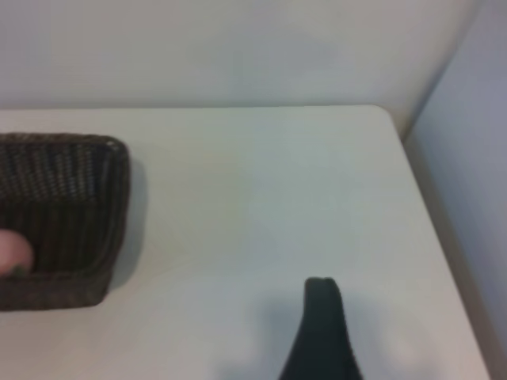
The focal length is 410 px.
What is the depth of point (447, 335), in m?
0.49
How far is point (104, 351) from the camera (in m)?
0.47
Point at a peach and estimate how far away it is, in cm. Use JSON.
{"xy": [14, 255], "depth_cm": 47.7}
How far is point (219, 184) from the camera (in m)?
0.60
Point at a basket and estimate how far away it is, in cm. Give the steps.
Pixel: (72, 158)
Endpoints: (65, 134), (65, 308)
Apparent size = 308 - 134 = 174 px
Actual size ~ 21.3 cm
Depth = focal length * actual size / apparent size = 410 * 21.3 / 174 = 50.2 cm
